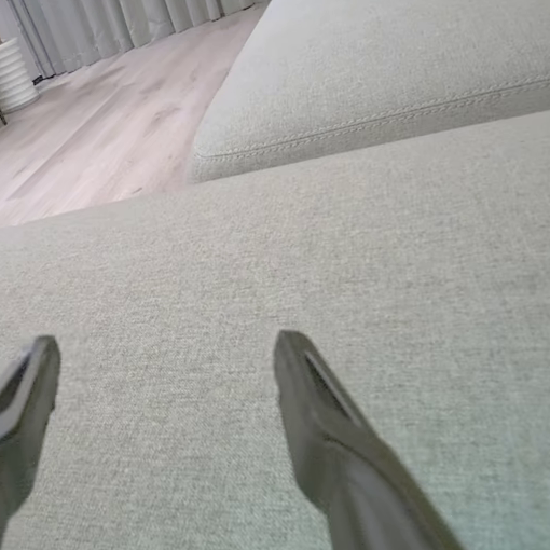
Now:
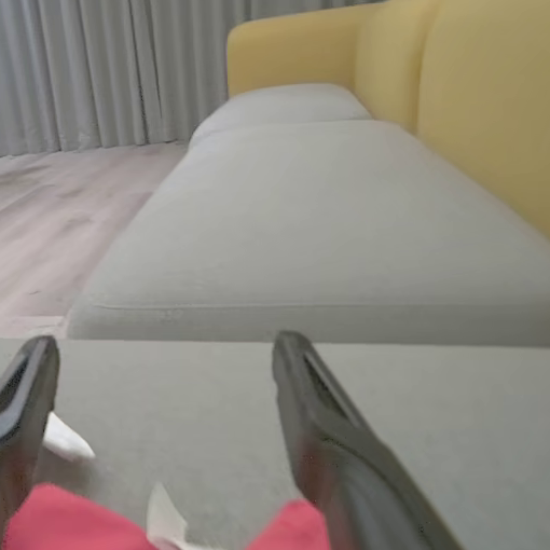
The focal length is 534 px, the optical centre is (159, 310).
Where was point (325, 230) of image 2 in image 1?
[468, 11]
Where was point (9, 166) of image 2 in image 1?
[85, 77]
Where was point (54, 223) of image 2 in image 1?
[142, 120]
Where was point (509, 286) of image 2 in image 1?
out of view
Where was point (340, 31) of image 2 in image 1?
out of view
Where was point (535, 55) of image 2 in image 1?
out of view
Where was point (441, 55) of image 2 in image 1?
out of view
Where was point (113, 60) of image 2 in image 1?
out of view
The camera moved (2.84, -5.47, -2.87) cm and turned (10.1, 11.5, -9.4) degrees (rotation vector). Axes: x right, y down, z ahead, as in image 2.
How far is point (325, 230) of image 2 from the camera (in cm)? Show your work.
Match in image 1: (468, 11)
Lens distortion: too large to triangulate
Depth ≈ 62.9 cm
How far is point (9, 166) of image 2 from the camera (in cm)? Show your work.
Match in image 1: (85, 77)
Lens distortion: small
With the camera's turn undone = (85, 77) rotated by (-10.1, -11.5, 9.4) degrees = (11, 158)
Parallax in y = 158 - 166 = -8 px, too small to triangulate
Depth ≈ 347.8 cm
